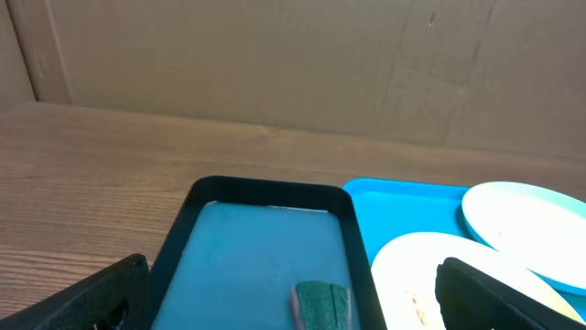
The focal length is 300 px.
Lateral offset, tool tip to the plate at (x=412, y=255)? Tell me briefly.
0.126 meters right, roughly.
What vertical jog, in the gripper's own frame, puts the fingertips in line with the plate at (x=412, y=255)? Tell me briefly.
Move 0.151 meters down.
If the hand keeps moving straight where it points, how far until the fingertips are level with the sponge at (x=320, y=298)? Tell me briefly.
Something like 0.102 meters.
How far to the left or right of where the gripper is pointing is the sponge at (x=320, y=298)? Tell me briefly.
Probably 0.023 meters right.
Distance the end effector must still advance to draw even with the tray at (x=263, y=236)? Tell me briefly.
0.194 meters ahead.
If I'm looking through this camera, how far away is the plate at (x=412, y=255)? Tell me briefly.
Roughly 0.314 meters from the viewpoint.
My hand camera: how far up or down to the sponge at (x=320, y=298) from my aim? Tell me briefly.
Just 0.135 meters down.
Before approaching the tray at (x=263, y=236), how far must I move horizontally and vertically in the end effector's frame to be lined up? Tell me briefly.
Shift 0.034 meters left and 0.146 meters down.
